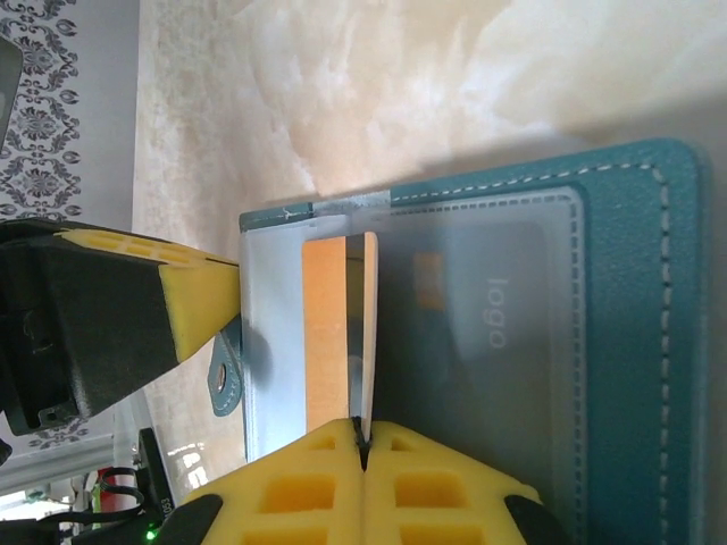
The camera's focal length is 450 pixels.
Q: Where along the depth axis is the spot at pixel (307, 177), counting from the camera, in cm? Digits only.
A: 14.1
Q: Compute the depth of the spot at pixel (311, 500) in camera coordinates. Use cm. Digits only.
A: 7.2
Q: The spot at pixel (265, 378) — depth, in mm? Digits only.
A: 155
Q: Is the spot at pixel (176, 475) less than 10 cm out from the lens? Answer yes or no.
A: no
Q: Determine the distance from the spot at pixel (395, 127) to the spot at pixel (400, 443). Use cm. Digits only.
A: 7.0
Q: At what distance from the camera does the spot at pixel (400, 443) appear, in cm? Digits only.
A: 8.1
